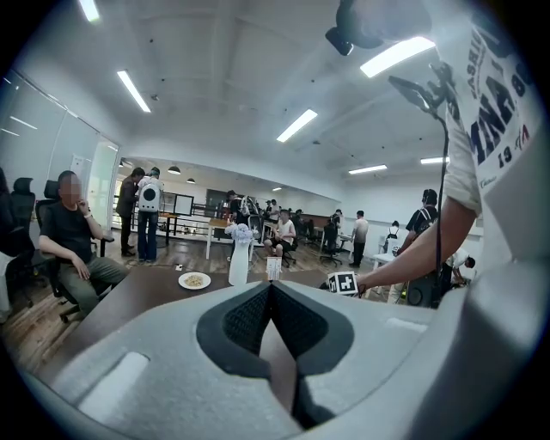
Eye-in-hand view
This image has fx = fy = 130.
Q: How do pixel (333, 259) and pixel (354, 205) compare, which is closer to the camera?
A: Of pixel (354, 205) and pixel (333, 259), the one nearer the lens is pixel (333, 259).
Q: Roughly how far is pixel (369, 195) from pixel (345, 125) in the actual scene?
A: The Euclidean distance from pixel (369, 195) to pixel (345, 125) measures 9.2ft.
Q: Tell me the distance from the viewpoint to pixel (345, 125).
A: The z-distance from the camera to pixel (345, 125) is 7.9ft.
